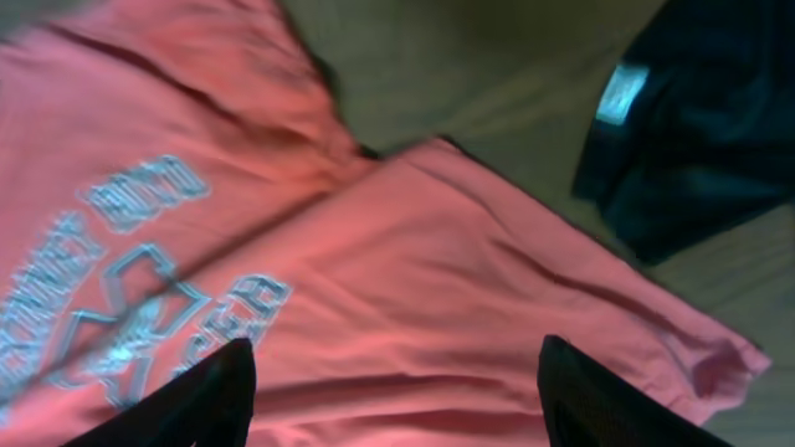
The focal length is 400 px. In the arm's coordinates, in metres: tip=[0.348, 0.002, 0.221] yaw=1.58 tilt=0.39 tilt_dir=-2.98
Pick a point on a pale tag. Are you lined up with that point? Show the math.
Pale tag: at (621, 93)
Spot straight below the gripper: (412, 254)
Gap right in the image ≈ 0.159 m
Gap up in the image ≈ 0.127 m
Image right, in the arm's axes = (cos(yaw), sin(yaw)) = (cos(1.58), sin(1.58)) = (-0.009, 1.000)
Image up, in the arm's axes = (-sin(yaw), cos(yaw)) = (-1.000, -0.009)
Move = gap right * image right + gap up * image up = 0.159 * (-0.009, 1.000) + 0.127 * (-1.000, -0.009) = (-0.128, 0.158) m
Goal = tip + move = (0.348, 0.002) + (-0.128, 0.158) = (0.220, 0.160) m
Distance to move = sqrt((-0.128)^2 + 0.158^2) = 0.203 m
Lined up (within 0.02 m)? 0.203 >= 0.02, so no
